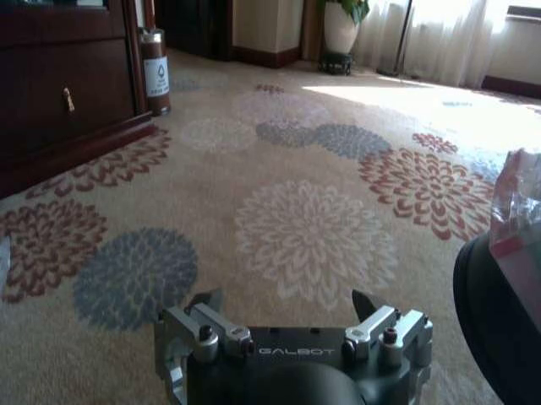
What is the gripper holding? Nothing, it is empty.
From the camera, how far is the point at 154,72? 1.21 m
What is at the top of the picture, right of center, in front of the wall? It is a green plant in a white pot.
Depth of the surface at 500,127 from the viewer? 1.69 m
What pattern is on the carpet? The carpet has a pattern of large, many-petaled flowers.
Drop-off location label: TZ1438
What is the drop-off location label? The drop-off location label is TZ1438.
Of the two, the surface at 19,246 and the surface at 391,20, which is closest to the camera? the surface at 19,246
